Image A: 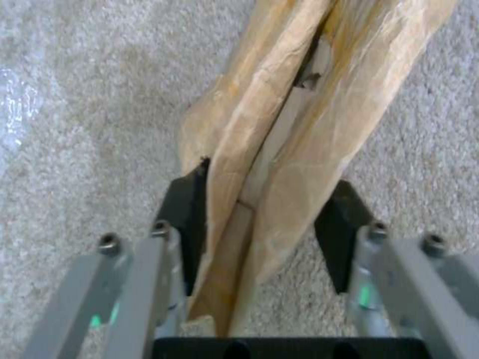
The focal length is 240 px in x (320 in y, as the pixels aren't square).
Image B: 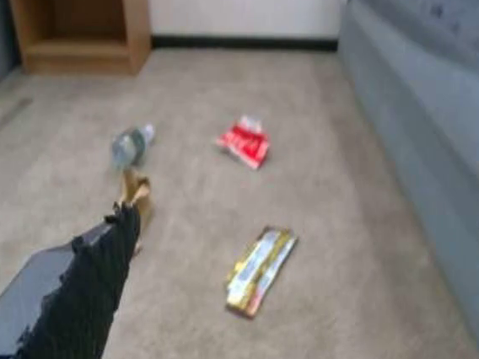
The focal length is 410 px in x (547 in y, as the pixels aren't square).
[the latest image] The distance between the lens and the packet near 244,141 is 1.082 m.
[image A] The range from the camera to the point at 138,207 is 0.129 m.
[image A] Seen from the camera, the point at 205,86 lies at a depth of 0.136 m.
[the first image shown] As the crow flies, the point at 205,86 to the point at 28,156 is 0.100 m.
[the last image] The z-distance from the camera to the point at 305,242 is 0.794 m.
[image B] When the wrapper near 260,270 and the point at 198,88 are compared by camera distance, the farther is the point at 198,88.
